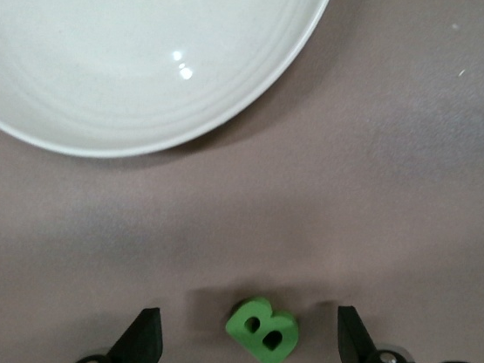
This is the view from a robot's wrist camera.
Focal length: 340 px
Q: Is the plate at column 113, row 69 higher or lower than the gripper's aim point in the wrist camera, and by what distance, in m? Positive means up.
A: 0.119
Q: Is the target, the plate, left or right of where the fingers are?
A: left
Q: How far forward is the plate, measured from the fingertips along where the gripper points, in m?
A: 0.012
